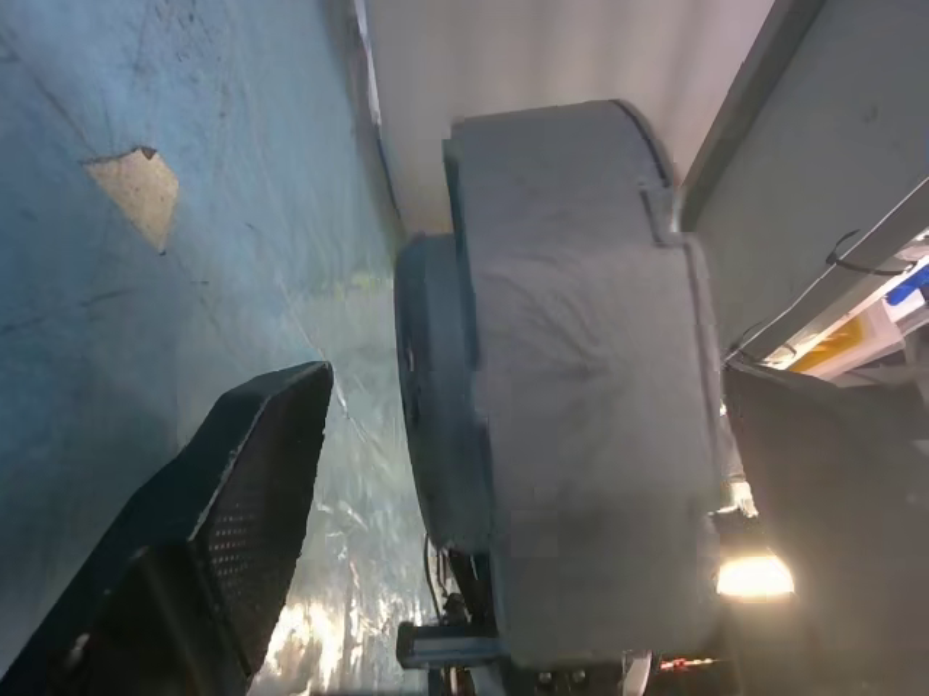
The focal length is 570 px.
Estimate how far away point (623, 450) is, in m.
0.066
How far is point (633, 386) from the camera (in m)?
0.068
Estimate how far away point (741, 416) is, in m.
0.096
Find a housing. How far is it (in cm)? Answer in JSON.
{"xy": [581, 390], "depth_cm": 6.8}
